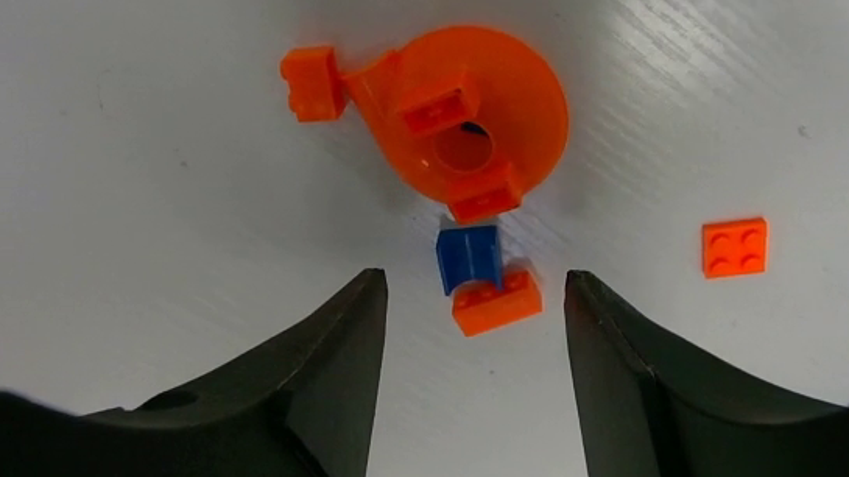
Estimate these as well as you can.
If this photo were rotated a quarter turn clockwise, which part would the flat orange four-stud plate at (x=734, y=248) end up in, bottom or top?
Bottom
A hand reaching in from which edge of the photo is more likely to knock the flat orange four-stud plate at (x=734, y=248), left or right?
Right
